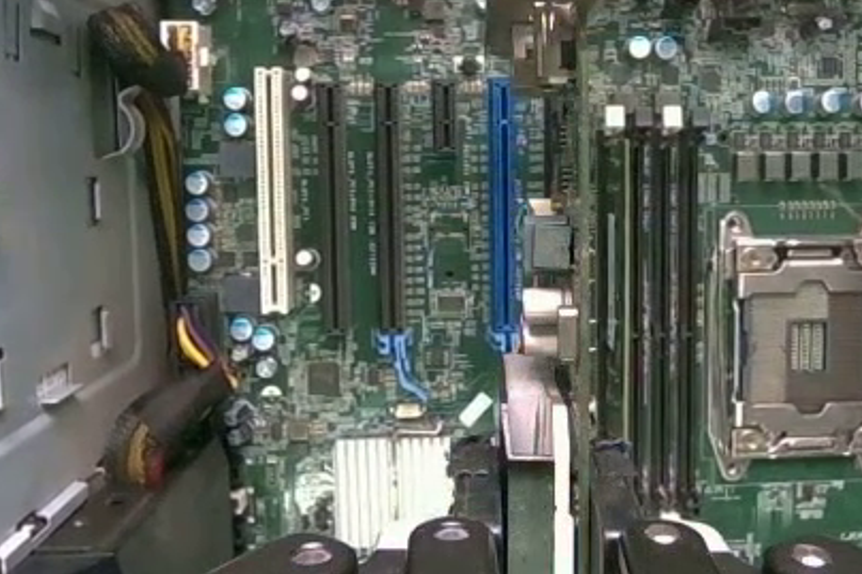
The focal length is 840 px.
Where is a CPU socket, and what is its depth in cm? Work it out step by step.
Location: (803, 310)
Edge pixels: (806, 237), (806, 455)
Size in pixels = 455 - 237 = 218 px
Real size ~ 8.3 cm
Distance from the camera = focal length * real size / size in pixels = 840 * 8.3 / 218 = 32.0 cm
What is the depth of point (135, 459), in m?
0.24
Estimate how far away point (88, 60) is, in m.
0.24
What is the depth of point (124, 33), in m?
0.23
